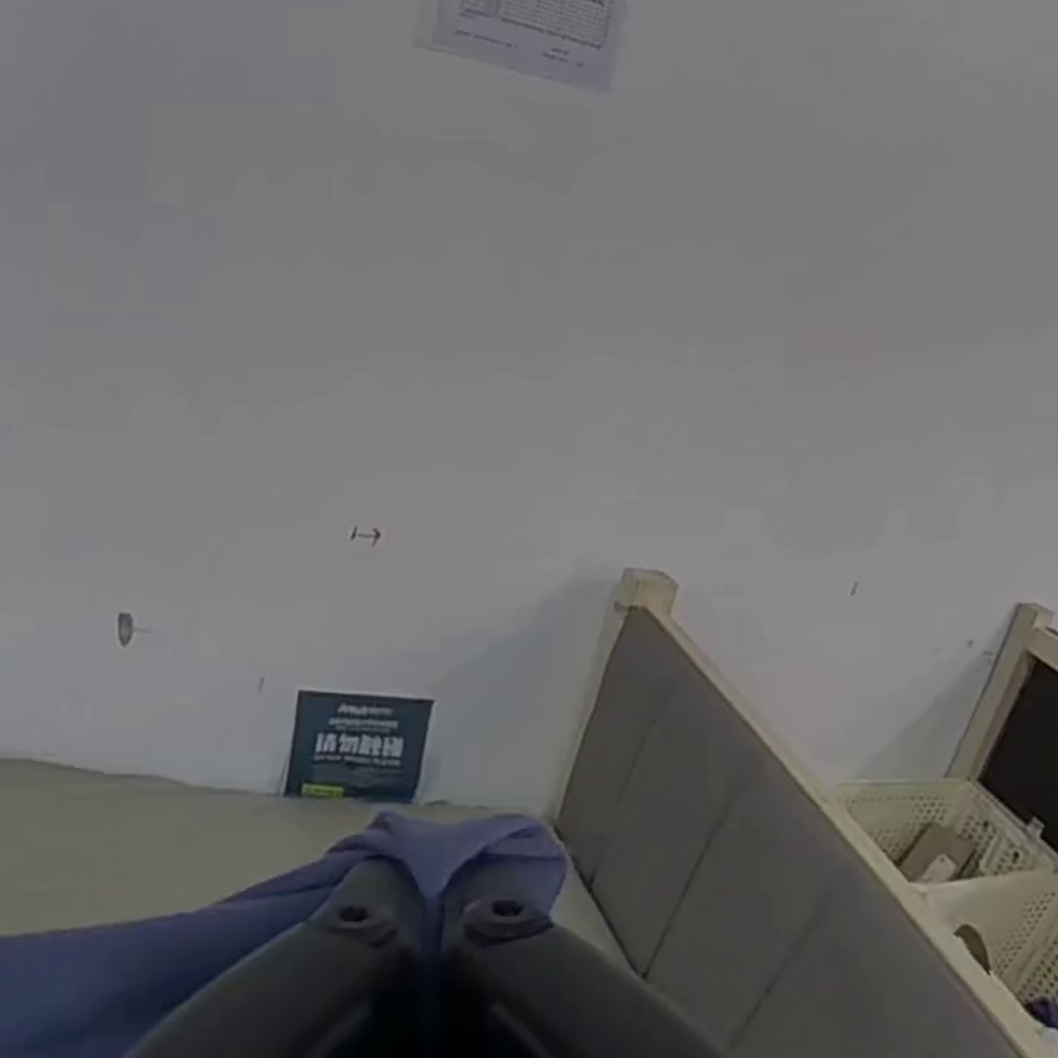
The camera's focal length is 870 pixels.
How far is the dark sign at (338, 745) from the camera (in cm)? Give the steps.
Actual span ≈ 17.6 cm
Endpoints: (290, 743), (423, 751)
Apparent span = √((423 − 290)² + (751 − 743)²) = 133 px
Depth = focal length × actual span ÷ apparent span = 870 × 17.6 ÷ 133 = 115.1 cm
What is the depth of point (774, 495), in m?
1.127
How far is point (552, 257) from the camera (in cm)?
96.4
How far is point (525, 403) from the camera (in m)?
1.013
